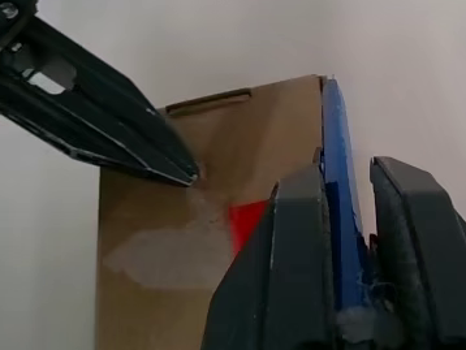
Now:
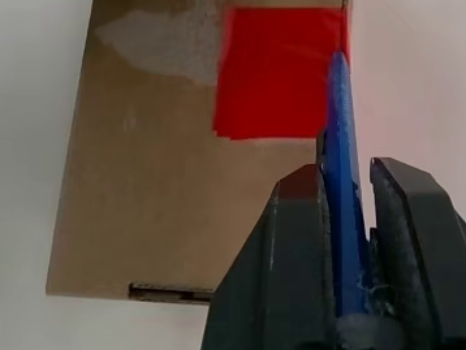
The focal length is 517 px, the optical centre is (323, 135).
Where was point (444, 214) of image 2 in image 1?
on the gripper
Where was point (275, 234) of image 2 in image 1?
on the gripper
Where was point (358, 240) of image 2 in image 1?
on the gripper
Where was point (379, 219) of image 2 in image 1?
on the gripper
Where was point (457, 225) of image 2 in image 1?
on the gripper
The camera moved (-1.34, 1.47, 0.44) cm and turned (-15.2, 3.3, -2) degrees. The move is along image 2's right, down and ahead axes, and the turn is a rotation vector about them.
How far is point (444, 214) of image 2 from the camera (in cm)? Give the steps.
Match in image 1: it moves with the camera, so can't triangulate
Depth by eye ≈ 7.2 cm
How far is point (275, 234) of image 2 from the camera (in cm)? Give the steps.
Match in image 1: it moves with the camera, so can't triangulate
Depth by eye ≈ 6.8 cm
